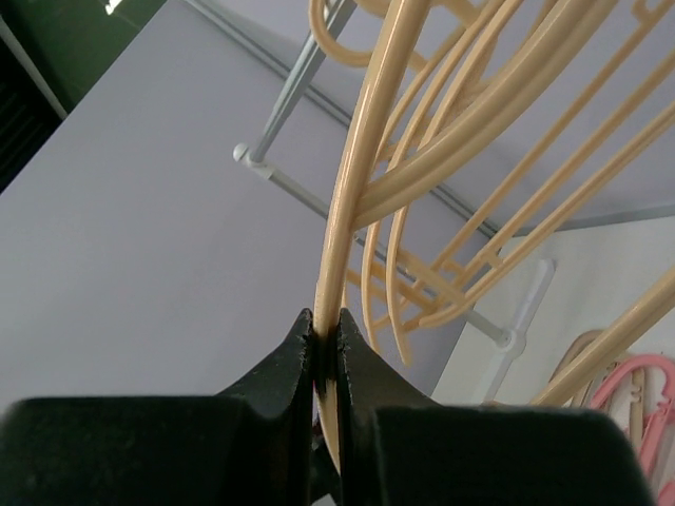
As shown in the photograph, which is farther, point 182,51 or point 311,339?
point 182,51

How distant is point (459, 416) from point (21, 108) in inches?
119.70

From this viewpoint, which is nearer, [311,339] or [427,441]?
[427,441]

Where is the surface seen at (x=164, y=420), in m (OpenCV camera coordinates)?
(-0.014, 0.013, 0.033)

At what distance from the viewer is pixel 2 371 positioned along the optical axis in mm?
718

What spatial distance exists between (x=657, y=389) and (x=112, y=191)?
93.3 centimetres

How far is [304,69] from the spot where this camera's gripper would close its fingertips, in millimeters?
269

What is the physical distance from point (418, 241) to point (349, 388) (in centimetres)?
94.9

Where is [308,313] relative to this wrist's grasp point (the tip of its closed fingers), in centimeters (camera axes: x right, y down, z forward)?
(-0.5, -0.2, -1.8)

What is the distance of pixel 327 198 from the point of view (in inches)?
36.53

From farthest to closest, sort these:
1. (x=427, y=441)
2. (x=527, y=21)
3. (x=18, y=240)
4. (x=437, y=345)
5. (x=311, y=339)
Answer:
(x=437, y=345)
(x=18, y=240)
(x=527, y=21)
(x=311, y=339)
(x=427, y=441)

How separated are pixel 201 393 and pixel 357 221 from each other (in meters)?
0.83

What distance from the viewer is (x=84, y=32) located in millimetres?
1751

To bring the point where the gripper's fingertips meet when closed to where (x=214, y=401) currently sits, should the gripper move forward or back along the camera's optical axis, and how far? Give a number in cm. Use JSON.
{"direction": "back", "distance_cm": 11.5}

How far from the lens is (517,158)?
0.78 metres

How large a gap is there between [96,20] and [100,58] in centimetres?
25.8

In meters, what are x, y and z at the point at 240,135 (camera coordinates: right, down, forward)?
(-0.203, -0.255, 0.868)

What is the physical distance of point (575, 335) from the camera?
68.6cm

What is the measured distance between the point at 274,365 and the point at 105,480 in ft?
0.20

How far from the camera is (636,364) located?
0.56m

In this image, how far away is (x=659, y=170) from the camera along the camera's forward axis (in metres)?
0.63

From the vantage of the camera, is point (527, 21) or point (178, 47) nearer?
point (527, 21)

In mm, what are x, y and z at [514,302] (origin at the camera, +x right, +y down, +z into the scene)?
(366, 95, 854)

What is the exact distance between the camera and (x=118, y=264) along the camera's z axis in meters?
0.78

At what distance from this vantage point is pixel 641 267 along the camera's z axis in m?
0.65

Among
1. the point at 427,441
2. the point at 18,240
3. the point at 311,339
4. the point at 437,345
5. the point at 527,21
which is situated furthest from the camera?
the point at 437,345

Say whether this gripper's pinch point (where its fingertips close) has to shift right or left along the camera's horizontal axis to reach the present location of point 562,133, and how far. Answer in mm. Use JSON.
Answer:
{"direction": "right", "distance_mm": 372}
